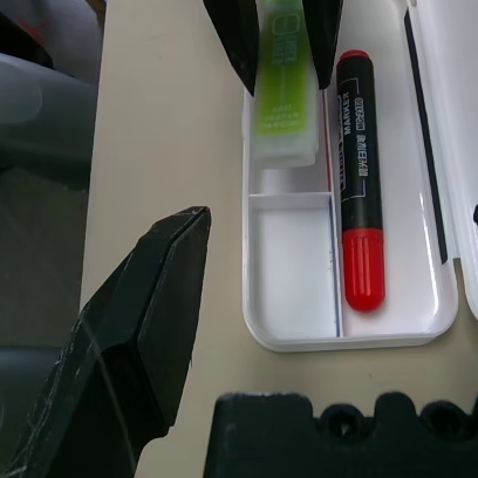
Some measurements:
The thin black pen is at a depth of 8.3 in.
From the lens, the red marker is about 7.7 in away.
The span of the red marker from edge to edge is 0.6 in.
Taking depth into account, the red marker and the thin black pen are 1.7 in apart.
